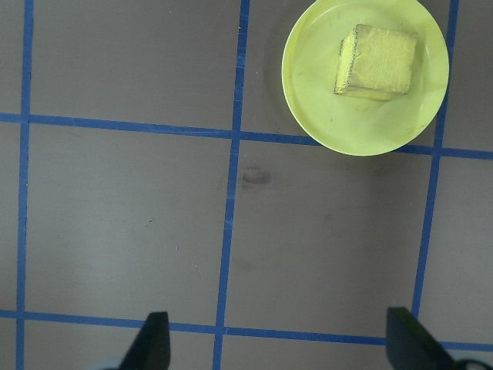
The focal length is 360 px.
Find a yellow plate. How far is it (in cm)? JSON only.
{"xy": [357, 126], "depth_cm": 41.1}
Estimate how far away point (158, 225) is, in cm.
42.4
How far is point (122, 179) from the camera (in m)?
0.418
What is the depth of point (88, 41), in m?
0.401
